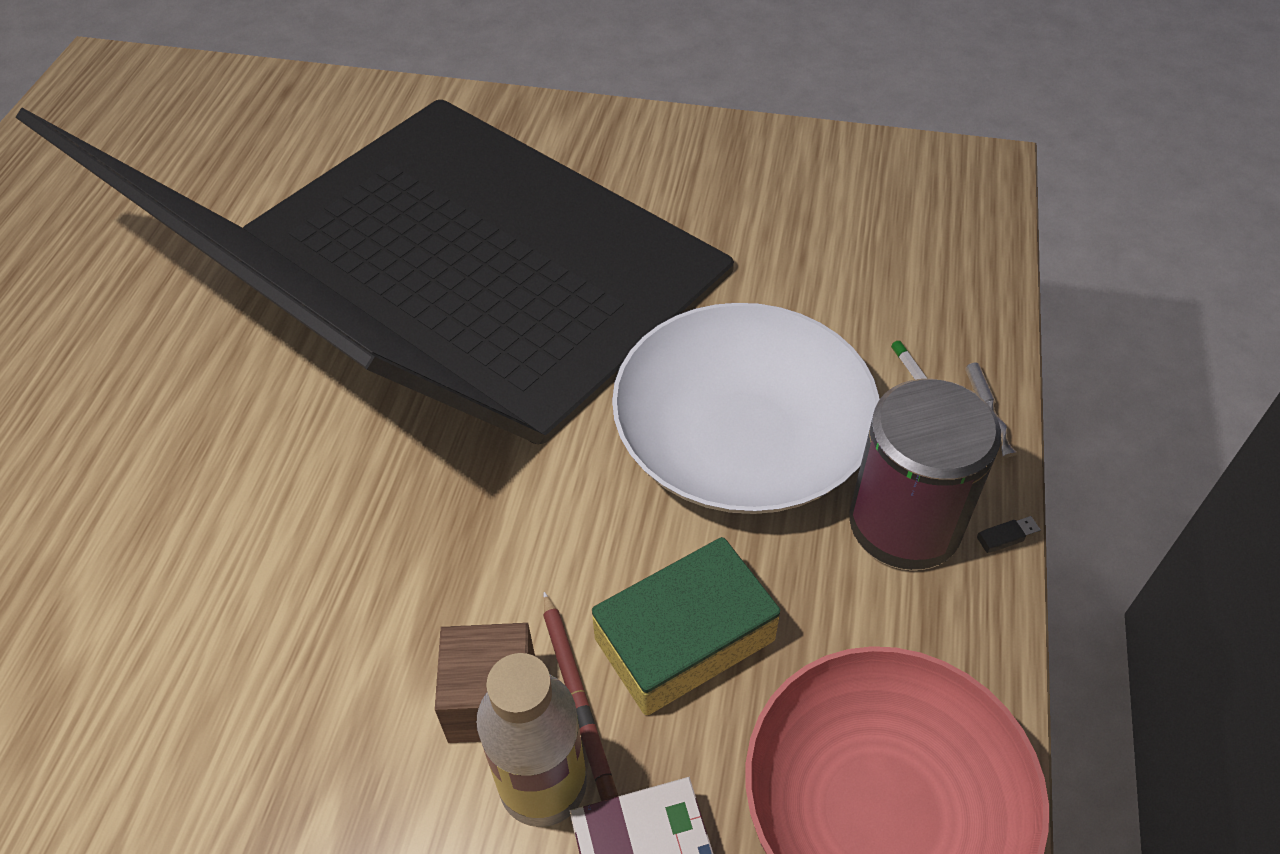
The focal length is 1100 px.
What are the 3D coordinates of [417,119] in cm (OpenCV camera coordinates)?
(-19.9, -27.4, 97.9)

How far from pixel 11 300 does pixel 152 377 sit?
157 mm

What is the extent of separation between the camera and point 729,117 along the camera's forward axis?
3.259ft

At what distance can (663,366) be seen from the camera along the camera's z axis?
0.786m

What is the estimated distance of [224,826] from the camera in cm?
61.2

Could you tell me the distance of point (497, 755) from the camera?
0.537 metres

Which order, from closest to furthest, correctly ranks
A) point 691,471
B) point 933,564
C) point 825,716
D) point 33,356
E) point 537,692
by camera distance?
point 537,692
point 825,716
point 933,564
point 691,471
point 33,356

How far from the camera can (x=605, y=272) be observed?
85.7cm

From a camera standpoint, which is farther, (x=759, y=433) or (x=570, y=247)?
(x=570, y=247)

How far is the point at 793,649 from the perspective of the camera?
2.204 ft

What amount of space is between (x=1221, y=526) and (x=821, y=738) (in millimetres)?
840

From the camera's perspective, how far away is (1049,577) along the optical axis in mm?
1579

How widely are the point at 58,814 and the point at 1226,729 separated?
109.4cm

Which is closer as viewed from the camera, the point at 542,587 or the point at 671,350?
the point at 542,587

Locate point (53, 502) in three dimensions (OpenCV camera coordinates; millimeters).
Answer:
(-399, 51, 747)

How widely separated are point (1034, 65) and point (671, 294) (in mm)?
1826

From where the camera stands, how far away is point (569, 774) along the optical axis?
22.47 inches
